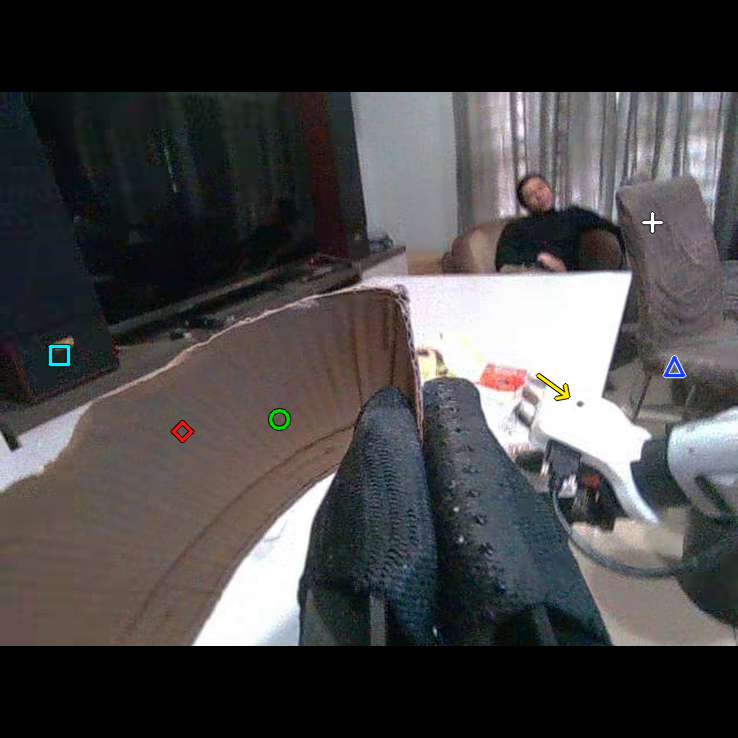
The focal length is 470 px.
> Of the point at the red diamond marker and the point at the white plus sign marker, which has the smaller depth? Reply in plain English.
Between the point at the red diamond marker and the point at the white plus sign marker, the one closer to the camera is the point at the red diamond marker.
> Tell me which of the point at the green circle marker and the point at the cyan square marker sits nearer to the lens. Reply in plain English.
Between the point at the green circle marker and the point at the cyan square marker, the one closer to the camera is the point at the green circle marker.
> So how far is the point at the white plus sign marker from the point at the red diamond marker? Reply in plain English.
The segment joining the point at the white plus sign marker and the point at the red diamond marker has a length of 136.8 cm.
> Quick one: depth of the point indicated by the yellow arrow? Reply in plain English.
In camera coordinates, the point indicated by the yellow arrow has a depth of 31.4 cm.
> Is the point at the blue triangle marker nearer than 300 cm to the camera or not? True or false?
True.
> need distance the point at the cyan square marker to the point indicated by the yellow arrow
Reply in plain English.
A string stretched from the point at the cyan square marker to the point indicated by the yellow arrow would measure 107.8 cm.
